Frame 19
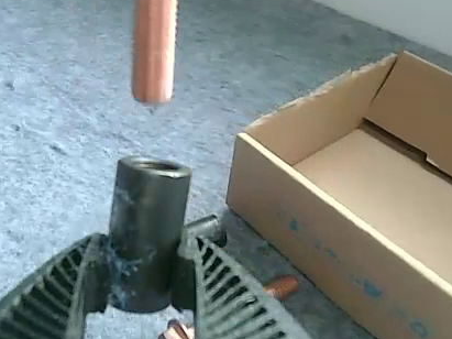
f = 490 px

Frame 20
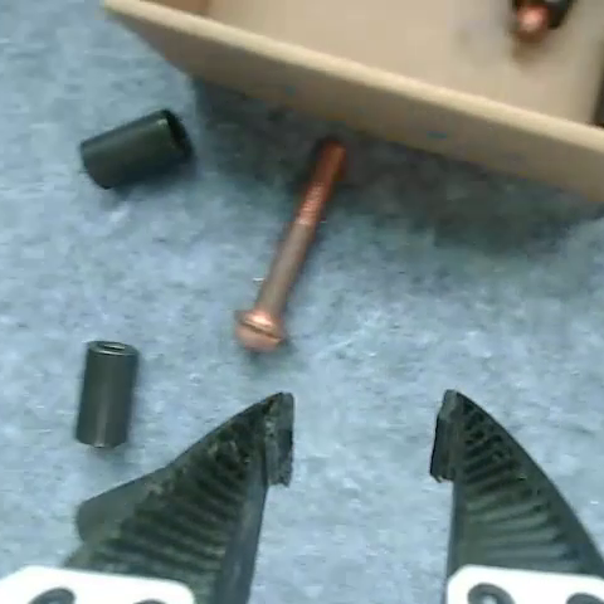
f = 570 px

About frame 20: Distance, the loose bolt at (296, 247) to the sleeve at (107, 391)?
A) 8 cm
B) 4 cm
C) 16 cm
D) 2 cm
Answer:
A)
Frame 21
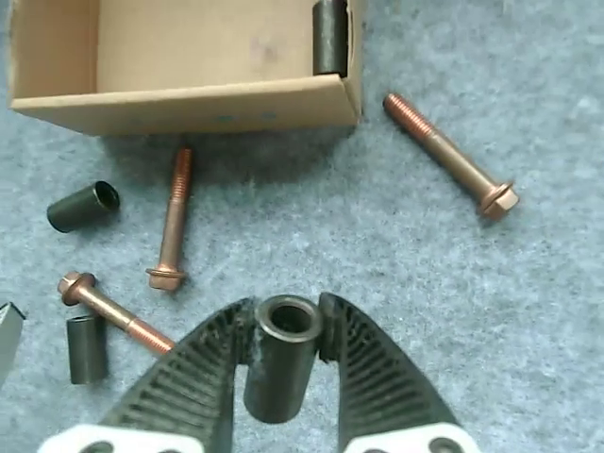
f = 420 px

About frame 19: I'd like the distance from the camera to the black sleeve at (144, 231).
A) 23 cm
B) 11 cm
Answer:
B)
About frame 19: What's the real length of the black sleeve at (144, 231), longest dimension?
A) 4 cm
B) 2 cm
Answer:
A)
